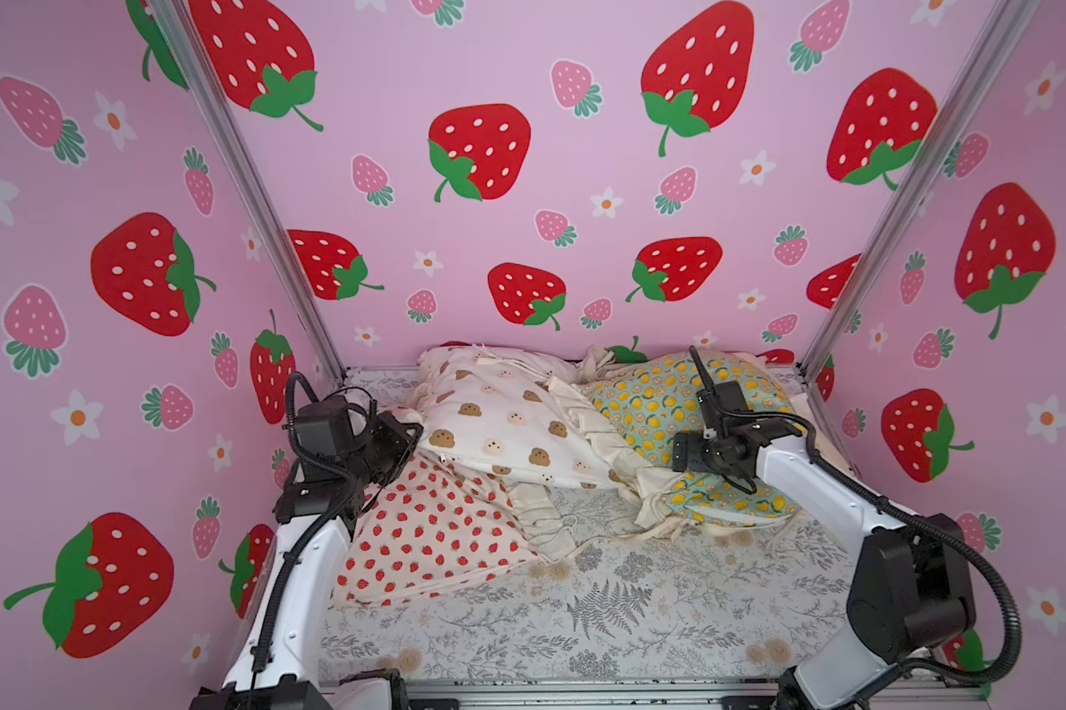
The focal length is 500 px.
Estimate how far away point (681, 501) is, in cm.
88.1
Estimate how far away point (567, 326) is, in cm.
121.0
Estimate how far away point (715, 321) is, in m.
1.19
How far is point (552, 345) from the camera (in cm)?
123.8
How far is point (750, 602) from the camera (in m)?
0.88
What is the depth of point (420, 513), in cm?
89.8
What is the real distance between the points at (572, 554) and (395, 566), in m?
0.32
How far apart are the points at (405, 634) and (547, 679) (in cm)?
25.3
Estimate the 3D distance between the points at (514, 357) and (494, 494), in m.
0.29
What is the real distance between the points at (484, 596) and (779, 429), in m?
0.57
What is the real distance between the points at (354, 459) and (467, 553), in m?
0.32
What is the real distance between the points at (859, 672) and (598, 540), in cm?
47.7
